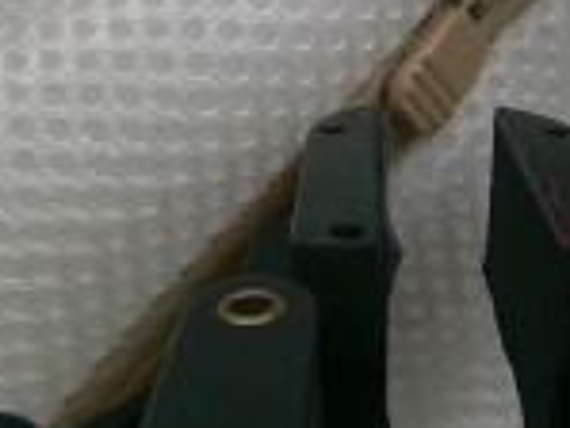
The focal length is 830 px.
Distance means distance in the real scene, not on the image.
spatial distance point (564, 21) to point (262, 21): 4 centimeters
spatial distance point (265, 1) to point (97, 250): 4 centimeters
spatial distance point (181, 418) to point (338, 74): 6 centimeters
